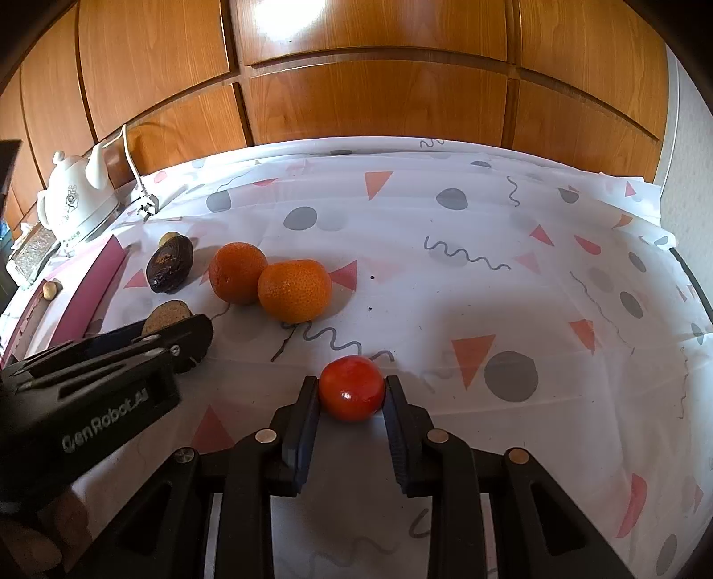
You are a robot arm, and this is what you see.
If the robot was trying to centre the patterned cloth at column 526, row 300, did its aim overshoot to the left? yes
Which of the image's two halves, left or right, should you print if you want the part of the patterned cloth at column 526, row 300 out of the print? left
